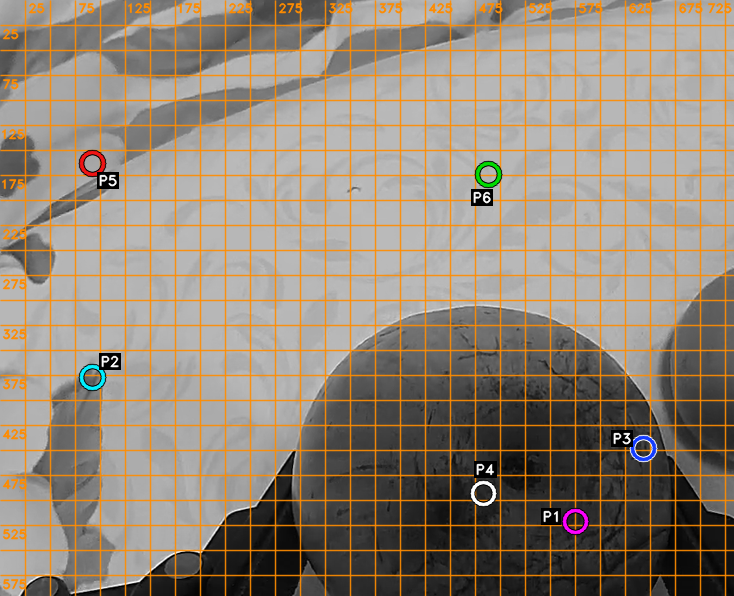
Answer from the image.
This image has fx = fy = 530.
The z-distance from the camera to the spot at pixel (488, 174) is 17.2 cm.
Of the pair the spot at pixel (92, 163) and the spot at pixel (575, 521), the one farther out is the spot at pixel (92, 163).
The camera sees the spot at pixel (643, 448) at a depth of 7.8 cm.
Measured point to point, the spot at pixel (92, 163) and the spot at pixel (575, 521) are 52.9 cm apart.
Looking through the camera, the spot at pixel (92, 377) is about 16.1 cm away.
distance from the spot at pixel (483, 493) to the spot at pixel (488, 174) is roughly 12.5 cm
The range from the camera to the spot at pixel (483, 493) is 7.0 cm.
